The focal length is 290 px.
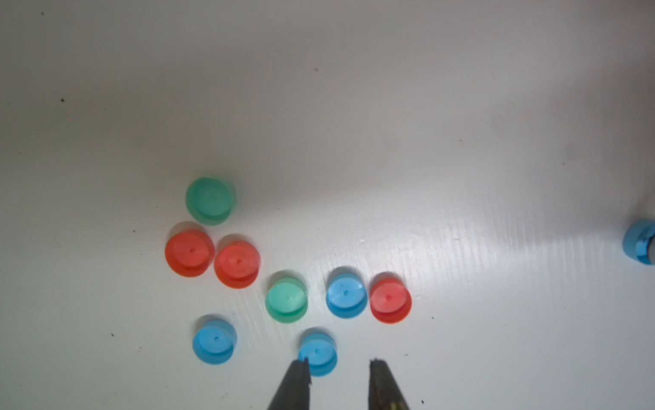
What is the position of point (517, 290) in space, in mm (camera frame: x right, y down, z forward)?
(125, 52, 181)

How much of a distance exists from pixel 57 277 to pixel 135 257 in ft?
0.170

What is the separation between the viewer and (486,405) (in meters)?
0.199

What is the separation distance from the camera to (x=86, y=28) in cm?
15.5

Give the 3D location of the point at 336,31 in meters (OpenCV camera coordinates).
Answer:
(0.005, -0.085, 0.153)

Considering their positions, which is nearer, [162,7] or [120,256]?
[162,7]

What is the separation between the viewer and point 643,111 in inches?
6.20

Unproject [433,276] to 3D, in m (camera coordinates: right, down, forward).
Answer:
(0.068, 0.043, 0.180)

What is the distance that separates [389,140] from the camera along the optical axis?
0.163m

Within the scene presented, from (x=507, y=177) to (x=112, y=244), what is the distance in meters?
0.241

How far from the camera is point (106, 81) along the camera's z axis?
16.0 cm

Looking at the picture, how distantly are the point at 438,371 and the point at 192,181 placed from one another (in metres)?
0.198

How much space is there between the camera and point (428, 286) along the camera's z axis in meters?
0.181

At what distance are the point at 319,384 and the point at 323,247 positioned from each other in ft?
0.312

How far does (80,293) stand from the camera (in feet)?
0.609

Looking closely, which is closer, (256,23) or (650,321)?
(256,23)

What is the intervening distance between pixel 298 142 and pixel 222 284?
9.6cm

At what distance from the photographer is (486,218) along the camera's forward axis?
0.171 m

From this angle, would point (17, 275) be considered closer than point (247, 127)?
No

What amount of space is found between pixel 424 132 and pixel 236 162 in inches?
4.26

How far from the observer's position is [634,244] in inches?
6.58
